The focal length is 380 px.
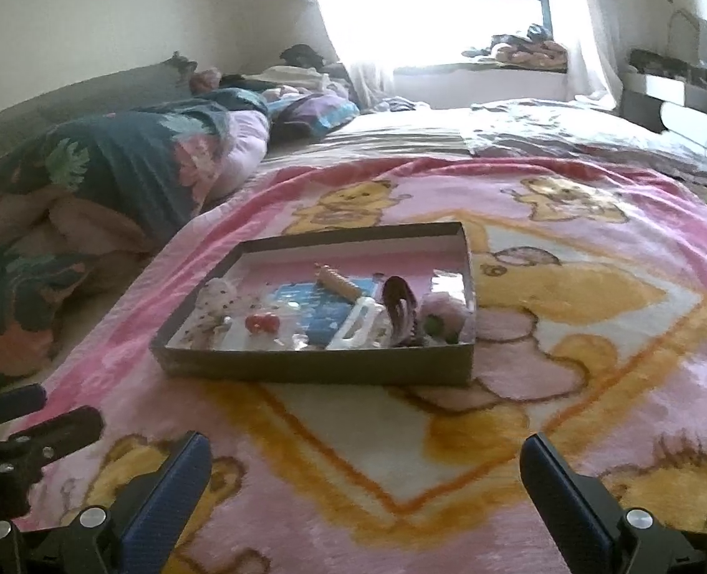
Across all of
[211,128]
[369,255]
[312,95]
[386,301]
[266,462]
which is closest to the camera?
[266,462]

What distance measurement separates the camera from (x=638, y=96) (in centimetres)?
181.6

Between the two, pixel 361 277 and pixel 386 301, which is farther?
pixel 361 277

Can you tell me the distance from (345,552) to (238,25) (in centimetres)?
336.2

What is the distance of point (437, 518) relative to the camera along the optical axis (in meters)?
0.186

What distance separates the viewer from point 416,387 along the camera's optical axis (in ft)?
0.934

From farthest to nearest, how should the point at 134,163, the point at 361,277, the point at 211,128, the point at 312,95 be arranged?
the point at 312,95, the point at 211,128, the point at 134,163, the point at 361,277

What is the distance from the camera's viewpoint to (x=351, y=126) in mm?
1512

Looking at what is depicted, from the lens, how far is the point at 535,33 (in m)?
2.126

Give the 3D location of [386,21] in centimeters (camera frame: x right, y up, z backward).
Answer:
(23.7, 209.1, -245.6)

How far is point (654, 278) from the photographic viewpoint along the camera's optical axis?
0.340m

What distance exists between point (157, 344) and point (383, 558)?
11.68 inches

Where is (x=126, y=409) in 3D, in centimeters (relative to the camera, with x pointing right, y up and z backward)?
(-22.7, -11.4, -31.8)

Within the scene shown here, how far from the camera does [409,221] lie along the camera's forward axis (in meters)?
0.547

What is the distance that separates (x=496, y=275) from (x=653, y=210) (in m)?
0.361

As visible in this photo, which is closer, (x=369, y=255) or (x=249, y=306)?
(x=249, y=306)

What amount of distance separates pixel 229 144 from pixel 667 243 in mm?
799

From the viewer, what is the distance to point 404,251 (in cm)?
47.0

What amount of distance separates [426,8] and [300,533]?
3.281 meters

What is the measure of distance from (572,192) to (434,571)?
24.46 inches

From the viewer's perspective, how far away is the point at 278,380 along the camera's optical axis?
0.312 m

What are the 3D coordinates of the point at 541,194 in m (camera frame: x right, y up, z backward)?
(0.314, 0.163, -0.579)
